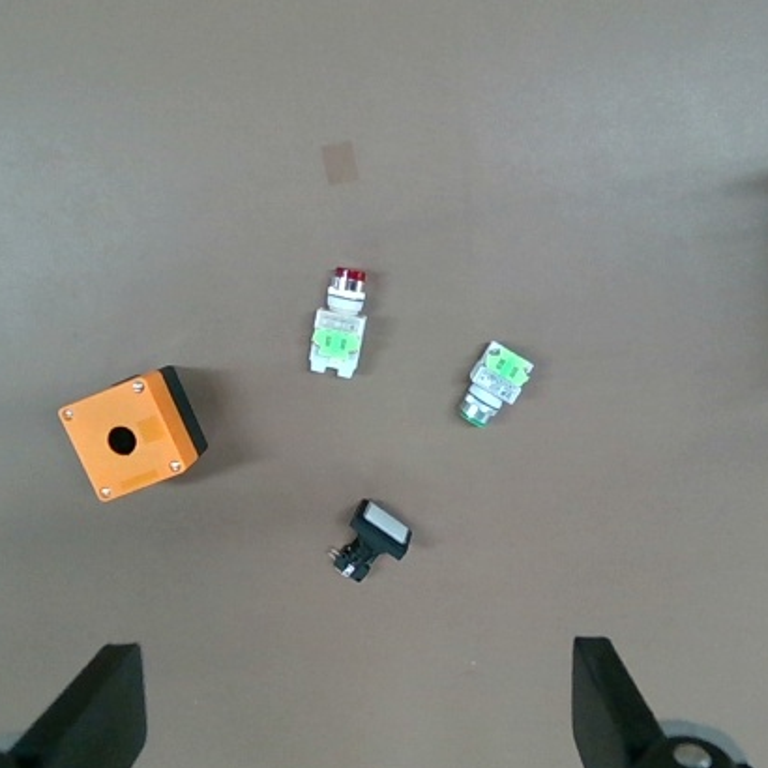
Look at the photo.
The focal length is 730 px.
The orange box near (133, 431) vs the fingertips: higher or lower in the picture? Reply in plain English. In the picture, the orange box near (133, 431) appears higher than the fingertips.
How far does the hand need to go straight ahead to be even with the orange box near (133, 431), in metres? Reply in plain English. The fingertips would come level with the orange box near (133, 431) after a forward move of 0.367 m.
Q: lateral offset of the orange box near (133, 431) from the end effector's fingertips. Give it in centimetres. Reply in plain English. The left-right offset of the orange box near (133, 431) with respect to the end effector is 19.2 cm to the left.
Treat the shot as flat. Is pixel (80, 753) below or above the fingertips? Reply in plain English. In the shot, pixel (80, 753) is below the fingertips.
